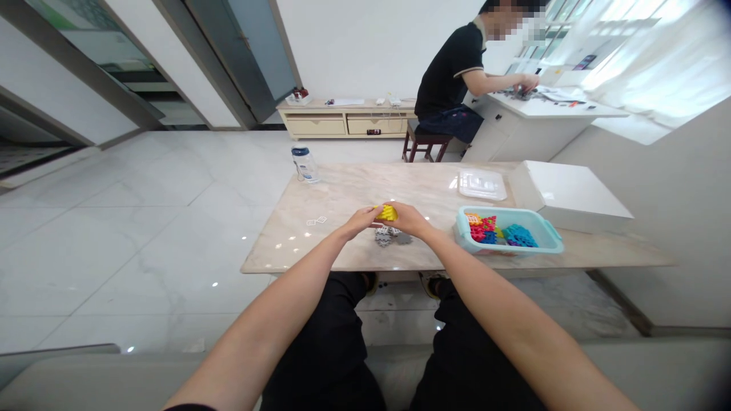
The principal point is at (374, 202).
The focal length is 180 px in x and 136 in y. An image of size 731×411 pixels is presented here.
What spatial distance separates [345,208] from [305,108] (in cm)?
161.9

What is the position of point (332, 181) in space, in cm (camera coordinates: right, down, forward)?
(-19.6, -12.7, 84.4)

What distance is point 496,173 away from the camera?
892 mm

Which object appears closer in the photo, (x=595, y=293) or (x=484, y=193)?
(x=484, y=193)

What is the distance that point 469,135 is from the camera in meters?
1.230

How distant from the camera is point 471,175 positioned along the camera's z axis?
0.880 m

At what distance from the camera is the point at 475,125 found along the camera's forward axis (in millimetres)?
1174

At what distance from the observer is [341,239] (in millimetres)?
385

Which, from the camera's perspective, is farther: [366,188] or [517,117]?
[517,117]

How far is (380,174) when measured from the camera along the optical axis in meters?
0.891

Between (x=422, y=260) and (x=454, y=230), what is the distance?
18.3 centimetres

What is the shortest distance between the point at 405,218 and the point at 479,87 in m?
0.972

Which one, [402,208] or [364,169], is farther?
[364,169]

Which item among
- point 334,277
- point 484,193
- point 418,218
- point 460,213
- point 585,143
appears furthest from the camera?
point 585,143

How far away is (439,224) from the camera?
0.654 meters

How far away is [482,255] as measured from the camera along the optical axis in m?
0.537

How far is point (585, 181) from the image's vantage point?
2.180 feet

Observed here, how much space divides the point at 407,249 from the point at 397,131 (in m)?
1.789

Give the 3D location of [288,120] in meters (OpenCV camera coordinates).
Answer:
(-0.854, -1.063, 1.780)

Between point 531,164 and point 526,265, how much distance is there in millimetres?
539

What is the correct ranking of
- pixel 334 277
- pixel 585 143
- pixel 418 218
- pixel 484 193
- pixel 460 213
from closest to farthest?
pixel 334 277, pixel 418 218, pixel 460 213, pixel 484 193, pixel 585 143

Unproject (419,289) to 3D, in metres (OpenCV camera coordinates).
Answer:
(0.227, 0.585, 0.910)

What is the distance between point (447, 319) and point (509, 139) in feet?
3.759
